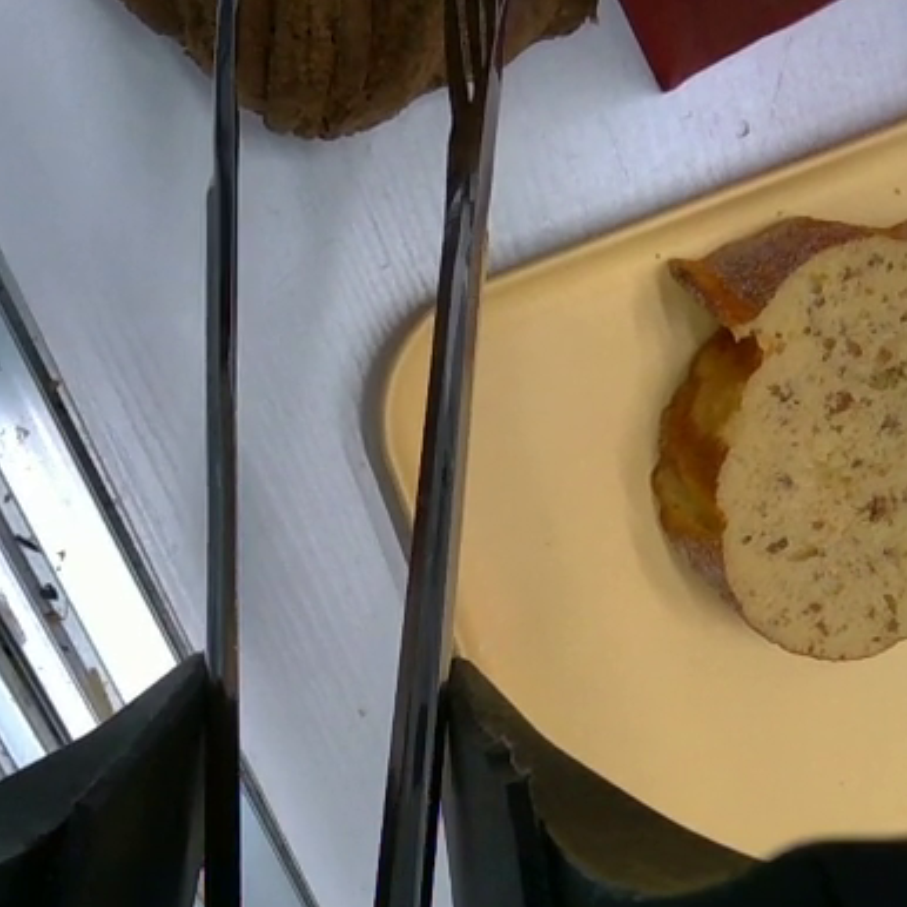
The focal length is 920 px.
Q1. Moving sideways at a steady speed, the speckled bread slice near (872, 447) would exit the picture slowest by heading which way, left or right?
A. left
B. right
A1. A

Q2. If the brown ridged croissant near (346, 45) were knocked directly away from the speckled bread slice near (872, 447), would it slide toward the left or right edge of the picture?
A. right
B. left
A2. B

